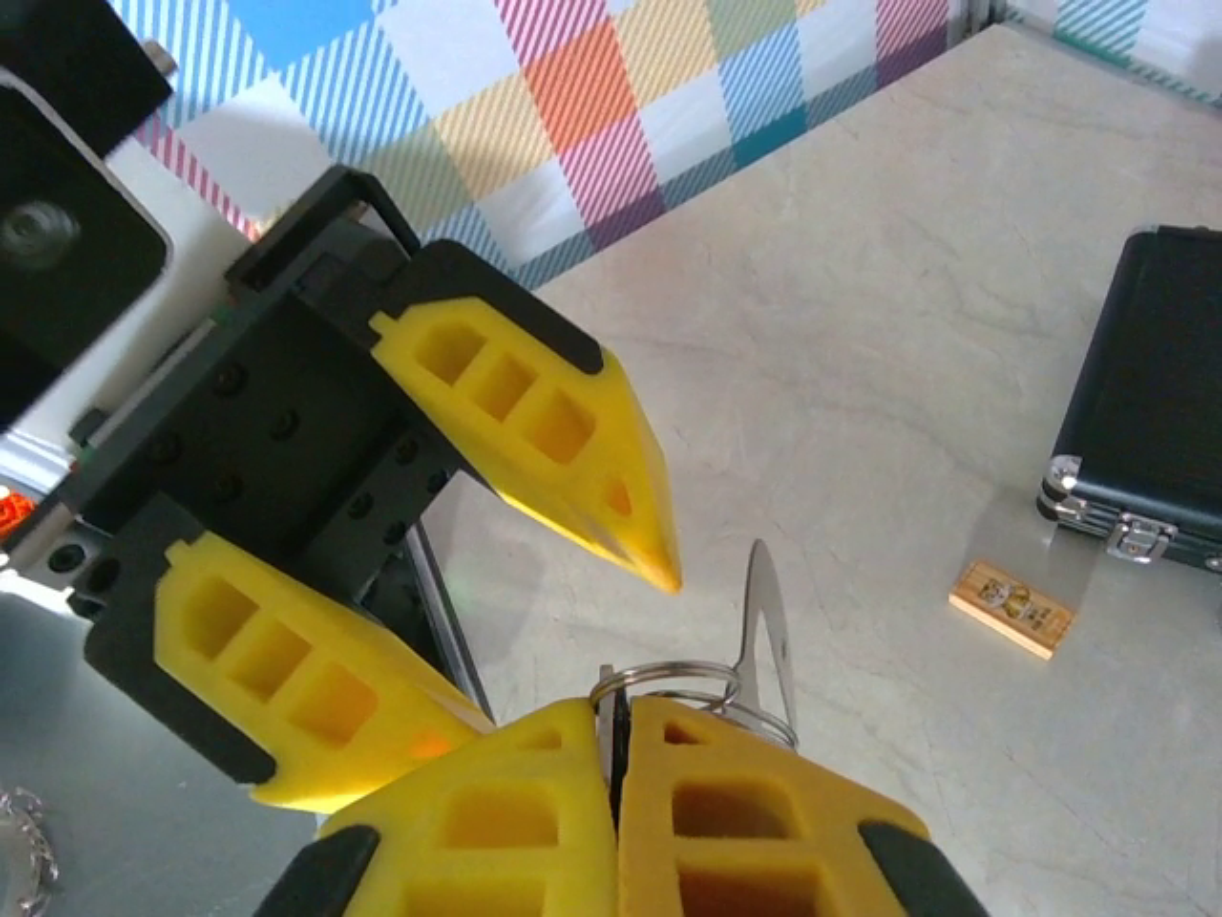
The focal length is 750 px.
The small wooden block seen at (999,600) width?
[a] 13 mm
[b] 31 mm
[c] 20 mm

[b] 31 mm

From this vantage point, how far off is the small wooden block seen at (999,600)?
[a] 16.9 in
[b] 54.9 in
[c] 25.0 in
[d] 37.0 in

[a] 16.9 in

